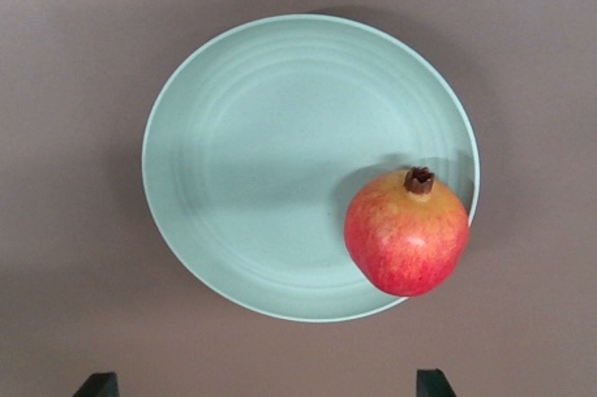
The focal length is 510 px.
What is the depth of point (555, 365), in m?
0.412
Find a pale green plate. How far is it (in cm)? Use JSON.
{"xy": [288, 109], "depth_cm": 33.7}
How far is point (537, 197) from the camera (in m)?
0.348
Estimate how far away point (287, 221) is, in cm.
37.4
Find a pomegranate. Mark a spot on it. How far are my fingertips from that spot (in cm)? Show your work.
Where the fingertips would meet: pixel (268, 379), depth ≈ 16.4 cm
Pomegranate: pixel (407, 223), depth ≈ 29.0 cm
Ahead = object depth - fingertip depth = 29.0 - 16.4 = 12.6 cm
Right of the fingertips ≈ 7.2 cm
Down from the fingertips ≈ -4.4 cm
Straight-line distance = √(ahead² + right² + down²) = √(12.6² + 7.2² + (-4.4)²) = 15.2 cm
